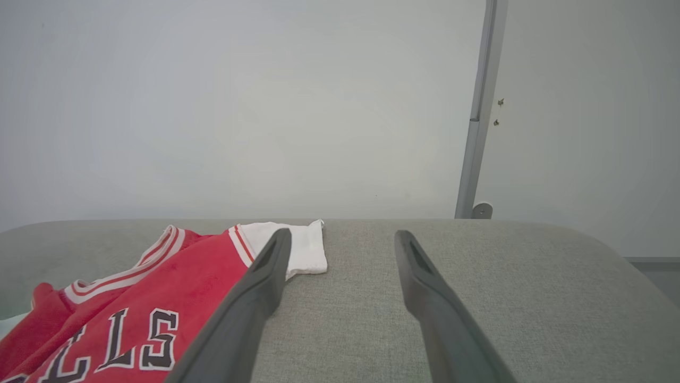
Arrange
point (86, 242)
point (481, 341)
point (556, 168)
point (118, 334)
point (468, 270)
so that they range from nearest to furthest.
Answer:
point (481, 341), point (118, 334), point (468, 270), point (86, 242), point (556, 168)

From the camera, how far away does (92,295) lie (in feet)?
0.824

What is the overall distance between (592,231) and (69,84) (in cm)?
111.0

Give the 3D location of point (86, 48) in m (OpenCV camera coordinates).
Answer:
(-0.440, -0.247, 0.437)

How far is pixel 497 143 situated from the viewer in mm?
490

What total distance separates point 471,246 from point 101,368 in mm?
363

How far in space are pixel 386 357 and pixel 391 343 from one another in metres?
0.012

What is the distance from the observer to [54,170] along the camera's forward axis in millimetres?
558

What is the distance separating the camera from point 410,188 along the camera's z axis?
0.512m

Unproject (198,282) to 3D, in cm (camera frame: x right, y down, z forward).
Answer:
(-14.1, 9.3, 26.2)

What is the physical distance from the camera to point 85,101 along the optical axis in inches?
18.90

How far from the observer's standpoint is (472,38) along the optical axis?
393 millimetres

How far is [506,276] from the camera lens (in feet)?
0.882

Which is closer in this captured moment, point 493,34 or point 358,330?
point 358,330

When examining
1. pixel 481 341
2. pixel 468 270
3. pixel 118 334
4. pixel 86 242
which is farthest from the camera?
pixel 86 242

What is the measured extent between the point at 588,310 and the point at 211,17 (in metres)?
0.597

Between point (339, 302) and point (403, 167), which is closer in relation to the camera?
point (339, 302)

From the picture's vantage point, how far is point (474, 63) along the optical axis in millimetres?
409

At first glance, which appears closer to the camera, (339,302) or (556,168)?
(339,302)

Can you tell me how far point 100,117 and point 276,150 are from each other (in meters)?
0.350

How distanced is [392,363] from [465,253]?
0.514 feet

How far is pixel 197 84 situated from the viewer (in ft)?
1.485

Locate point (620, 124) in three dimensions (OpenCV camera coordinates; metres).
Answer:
(0.516, -0.120, 0.459)
